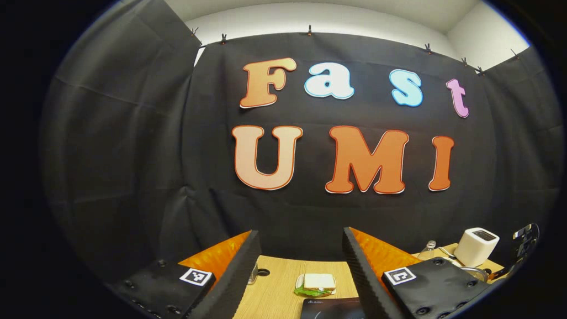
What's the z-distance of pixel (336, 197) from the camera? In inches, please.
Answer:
26.2 inches
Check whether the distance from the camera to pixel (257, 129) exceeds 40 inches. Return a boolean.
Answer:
False
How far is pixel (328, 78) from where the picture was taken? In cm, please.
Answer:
71.5 centimetres
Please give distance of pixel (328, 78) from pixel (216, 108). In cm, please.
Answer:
57.6 centimetres
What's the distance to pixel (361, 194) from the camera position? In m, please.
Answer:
0.647 metres
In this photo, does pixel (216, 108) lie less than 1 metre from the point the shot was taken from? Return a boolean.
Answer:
True
